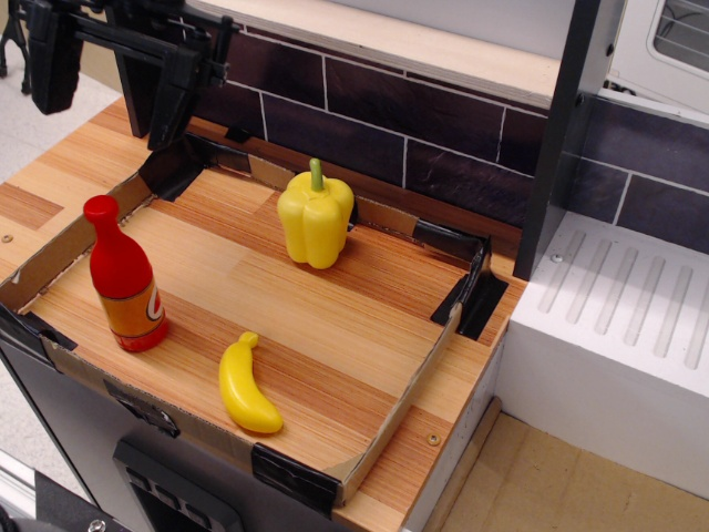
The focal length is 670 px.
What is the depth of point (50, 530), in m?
0.253
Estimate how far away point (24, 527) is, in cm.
25.4
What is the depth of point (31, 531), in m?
0.253
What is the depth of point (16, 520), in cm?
25.6
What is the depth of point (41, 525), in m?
0.255
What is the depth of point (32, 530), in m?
0.254
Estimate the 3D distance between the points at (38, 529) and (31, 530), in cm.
0.2
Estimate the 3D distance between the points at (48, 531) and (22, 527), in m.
0.010
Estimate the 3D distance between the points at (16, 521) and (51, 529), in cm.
1.5
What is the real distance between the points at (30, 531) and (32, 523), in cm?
0.3
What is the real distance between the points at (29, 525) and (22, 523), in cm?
0.3
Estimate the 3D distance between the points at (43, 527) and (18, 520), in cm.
1.1
